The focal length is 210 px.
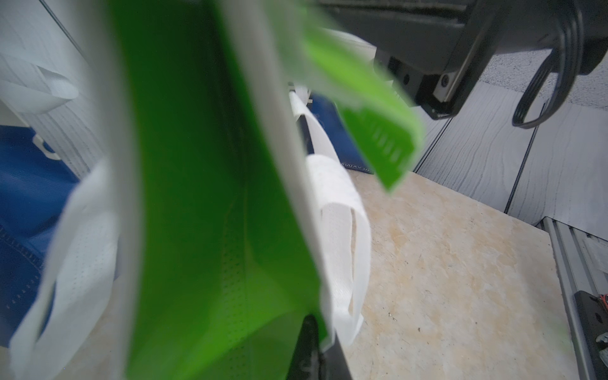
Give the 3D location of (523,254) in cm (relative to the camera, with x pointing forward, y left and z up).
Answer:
(39.4, -39.8, -9.7)

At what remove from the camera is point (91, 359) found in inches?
7.69

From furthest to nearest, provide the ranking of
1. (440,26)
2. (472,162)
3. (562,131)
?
(472,162), (562,131), (440,26)

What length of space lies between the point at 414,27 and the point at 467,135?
54.6 centimetres

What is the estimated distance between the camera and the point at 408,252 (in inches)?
14.13

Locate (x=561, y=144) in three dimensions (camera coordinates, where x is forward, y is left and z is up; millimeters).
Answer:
(422, -501, 102)

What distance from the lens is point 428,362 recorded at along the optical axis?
0.24 m

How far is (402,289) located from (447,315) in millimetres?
61

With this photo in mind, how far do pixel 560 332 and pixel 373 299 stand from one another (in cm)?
26.3

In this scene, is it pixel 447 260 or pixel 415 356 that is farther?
pixel 447 260

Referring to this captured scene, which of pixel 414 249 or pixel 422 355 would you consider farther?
pixel 414 249

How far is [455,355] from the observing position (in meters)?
0.25

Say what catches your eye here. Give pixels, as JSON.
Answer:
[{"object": "bag", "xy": [213, 197]}]

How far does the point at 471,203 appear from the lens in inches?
19.50

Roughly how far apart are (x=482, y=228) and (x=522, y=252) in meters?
0.07

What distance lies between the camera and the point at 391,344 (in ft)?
0.82

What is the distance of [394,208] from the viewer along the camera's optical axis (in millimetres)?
441

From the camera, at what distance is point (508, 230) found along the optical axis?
440 millimetres
